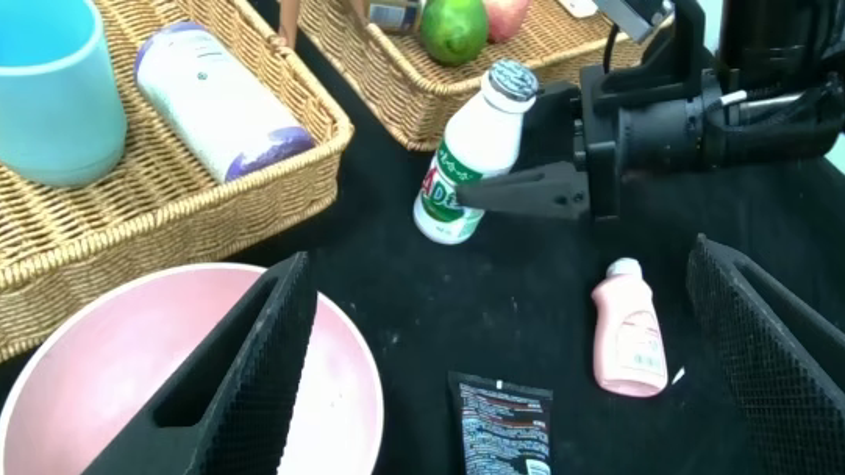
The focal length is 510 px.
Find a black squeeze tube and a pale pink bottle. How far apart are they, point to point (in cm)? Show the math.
Black squeeze tube: pixel (503, 408), depth: about 32.6 cm
Pale pink bottle: pixel (631, 369), depth: about 35.8 cm
Gap across the image: about 9.6 cm
Depth gap = 35.8 - 32.6 = 3.2 cm
Straight-line distance = sqrt(gap across the image^2 + depth gap^2) = sqrt(9.6^2 + 3.2^2) = 10.1 cm
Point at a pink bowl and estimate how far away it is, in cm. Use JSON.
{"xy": [97, 369], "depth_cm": 23.5}
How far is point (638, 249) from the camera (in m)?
0.461
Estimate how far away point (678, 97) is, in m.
0.279
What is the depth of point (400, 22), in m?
0.470
